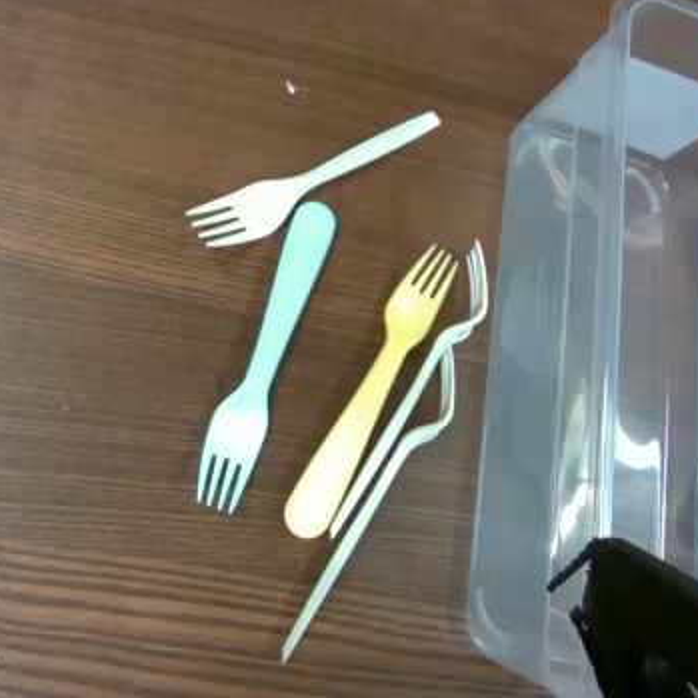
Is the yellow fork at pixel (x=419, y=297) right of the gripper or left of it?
right
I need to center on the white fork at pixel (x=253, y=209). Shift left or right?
left
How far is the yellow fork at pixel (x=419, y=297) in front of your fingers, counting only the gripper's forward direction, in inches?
9.4 inches
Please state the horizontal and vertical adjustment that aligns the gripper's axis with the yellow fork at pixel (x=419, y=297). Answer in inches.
2.9 inches to the right, then 2.2 inches down
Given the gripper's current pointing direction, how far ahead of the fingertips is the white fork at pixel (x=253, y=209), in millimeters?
247 millimeters
